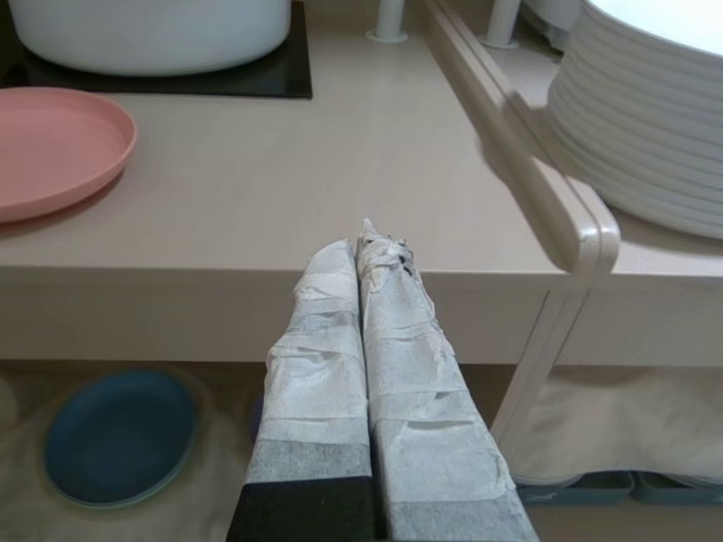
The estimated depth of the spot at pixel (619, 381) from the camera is 648 mm.
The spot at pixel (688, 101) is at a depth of 382 mm.
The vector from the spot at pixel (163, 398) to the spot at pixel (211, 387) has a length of 65 mm.
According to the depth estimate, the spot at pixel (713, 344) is 460 mm from the camera.
